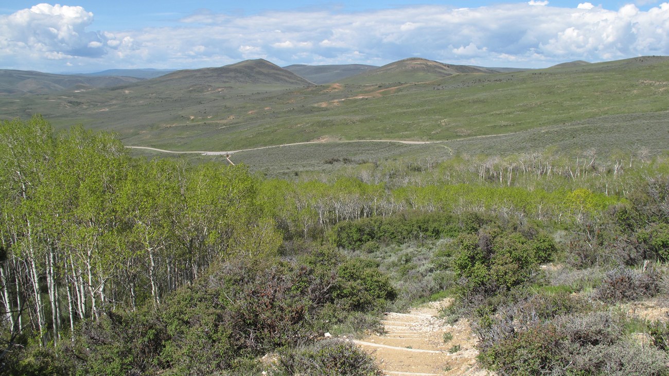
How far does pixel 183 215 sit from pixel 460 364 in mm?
18063

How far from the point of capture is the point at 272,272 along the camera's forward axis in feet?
41.1

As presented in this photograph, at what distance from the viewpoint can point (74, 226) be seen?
17438mm

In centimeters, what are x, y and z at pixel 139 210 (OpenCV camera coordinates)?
(-946, 107, 2000)

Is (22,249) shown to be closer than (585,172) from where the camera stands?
Yes

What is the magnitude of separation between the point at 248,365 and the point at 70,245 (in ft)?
40.9

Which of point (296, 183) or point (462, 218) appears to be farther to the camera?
point (296, 183)

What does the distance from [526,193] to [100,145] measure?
3986 cm

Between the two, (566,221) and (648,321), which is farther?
(566,221)

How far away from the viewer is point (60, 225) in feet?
57.9

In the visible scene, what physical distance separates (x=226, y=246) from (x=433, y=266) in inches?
494

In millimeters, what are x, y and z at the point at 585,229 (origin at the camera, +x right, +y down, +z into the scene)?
(10057, 1647, 16516)

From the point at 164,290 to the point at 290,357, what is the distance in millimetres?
23224

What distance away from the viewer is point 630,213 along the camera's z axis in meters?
15.1

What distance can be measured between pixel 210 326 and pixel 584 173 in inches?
2424

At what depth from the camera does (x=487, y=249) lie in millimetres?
13250

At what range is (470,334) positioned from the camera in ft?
32.3

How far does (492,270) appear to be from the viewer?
11.7m

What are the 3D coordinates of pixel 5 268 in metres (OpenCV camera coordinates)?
(-14.51, 3.55, 18.23)

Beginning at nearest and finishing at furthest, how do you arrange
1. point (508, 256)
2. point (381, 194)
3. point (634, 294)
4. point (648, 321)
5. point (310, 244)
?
point (648, 321) → point (634, 294) → point (508, 256) → point (310, 244) → point (381, 194)

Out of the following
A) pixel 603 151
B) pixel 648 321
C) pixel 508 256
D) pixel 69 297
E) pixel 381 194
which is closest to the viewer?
pixel 648 321

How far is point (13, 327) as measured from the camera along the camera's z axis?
1566cm

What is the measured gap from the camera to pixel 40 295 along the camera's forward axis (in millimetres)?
20031
